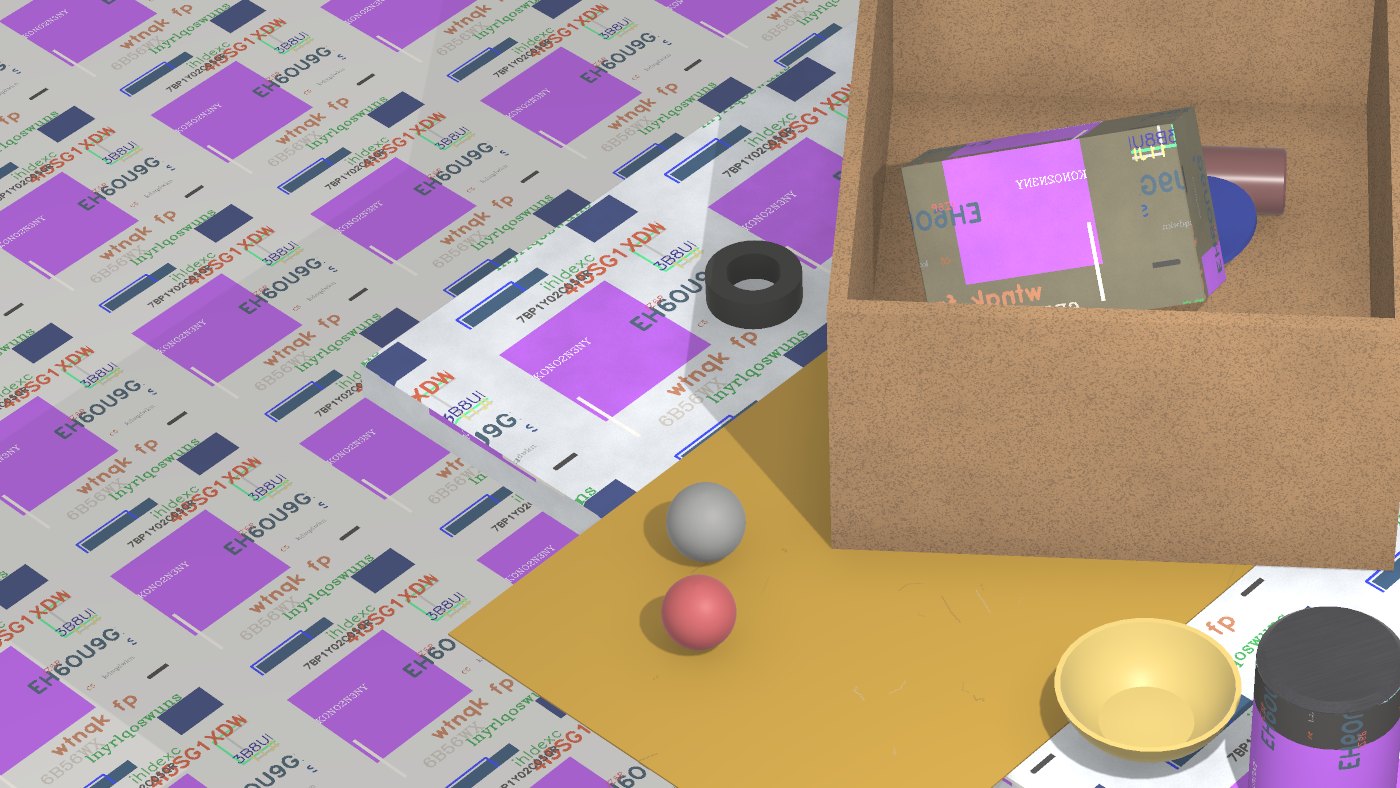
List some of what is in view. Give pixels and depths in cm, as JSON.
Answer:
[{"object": "box", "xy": [1069, 217], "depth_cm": 260.3}]

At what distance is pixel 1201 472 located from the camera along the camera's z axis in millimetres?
2532

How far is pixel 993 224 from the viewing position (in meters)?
2.616

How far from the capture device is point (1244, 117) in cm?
284.9

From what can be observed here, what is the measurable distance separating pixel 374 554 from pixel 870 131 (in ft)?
3.020

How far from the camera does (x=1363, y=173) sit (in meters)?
2.807

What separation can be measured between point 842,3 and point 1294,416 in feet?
4.849

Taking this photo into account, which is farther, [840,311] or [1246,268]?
[1246,268]

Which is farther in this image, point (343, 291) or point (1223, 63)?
point (343, 291)

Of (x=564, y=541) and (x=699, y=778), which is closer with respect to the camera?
(x=699, y=778)

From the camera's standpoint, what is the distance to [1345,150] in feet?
9.262

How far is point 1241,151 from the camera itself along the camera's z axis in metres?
2.766

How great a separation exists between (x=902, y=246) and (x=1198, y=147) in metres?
0.219

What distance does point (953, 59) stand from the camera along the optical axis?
2.858 m

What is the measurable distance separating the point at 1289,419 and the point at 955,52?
0.441 metres

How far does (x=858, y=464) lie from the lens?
2.550 meters

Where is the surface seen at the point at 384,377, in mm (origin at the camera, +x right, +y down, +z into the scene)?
(-177, -9, 2712)

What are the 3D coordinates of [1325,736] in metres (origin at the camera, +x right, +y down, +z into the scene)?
(0.306, 0.168, 2.358)
